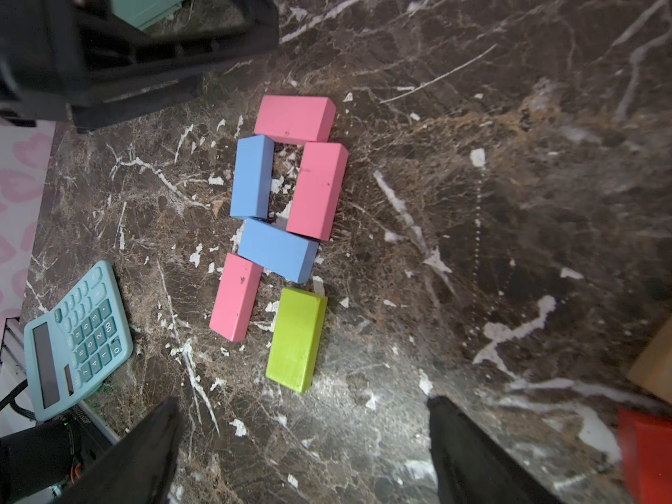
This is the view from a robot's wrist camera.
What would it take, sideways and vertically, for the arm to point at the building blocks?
13 millimetres to the left; 8 millimetres up
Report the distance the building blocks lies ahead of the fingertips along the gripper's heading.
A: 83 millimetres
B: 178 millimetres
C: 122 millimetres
C
